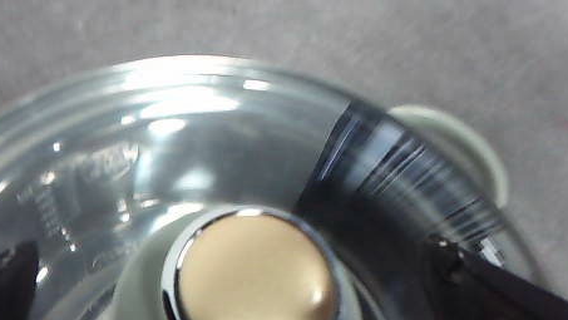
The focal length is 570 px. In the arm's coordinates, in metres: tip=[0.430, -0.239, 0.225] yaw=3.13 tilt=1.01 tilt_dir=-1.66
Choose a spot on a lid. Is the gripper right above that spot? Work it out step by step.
Lid: pixel (230, 216)
Going straight down, the gripper lands at: (225, 283)
Gap right in the picture ≈ 0.001 m
Gap up in the picture ≈ 0.020 m
Picture right, in the arm's axes = (cos(yaw), sin(yaw)) = (cos(3.13), sin(3.13)) = (-1.000, 0.012)
Picture up, in the arm's axes = (-sin(yaw), cos(yaw)) = (-0.012, -1.000)
Move = gap right · picture right + gap up · picture up = 0.001 · (-1.000, 0.012) + 0.020 · (-0.012, -1.000) = (-0.001, -0.020) m
Goal = tip + move = (0.430, -0.239) + (-0.001, -0.020) = (0.429, -0.259) m
Length of the move = √((-0.001)² + (-0.020)²) = 0.02002 m
Lined up (within 0.02 m)? 0.02002 ≥ 0.02, so no
